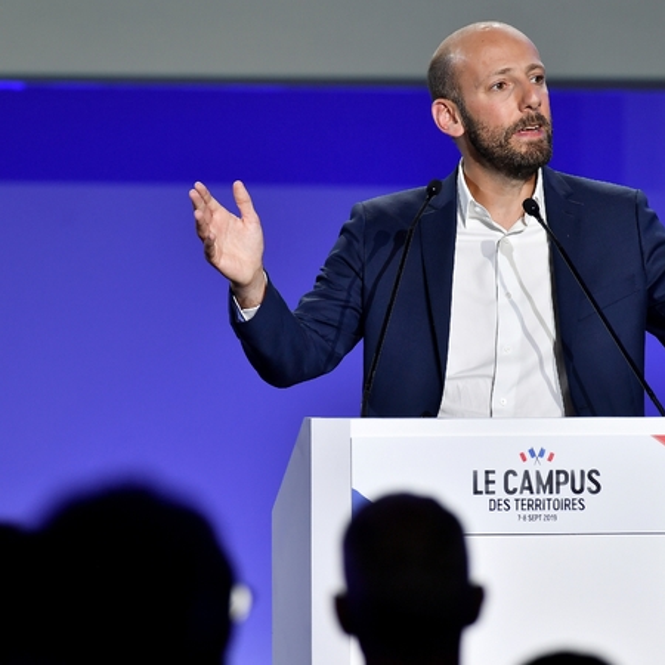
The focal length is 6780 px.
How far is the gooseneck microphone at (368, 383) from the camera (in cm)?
964.7
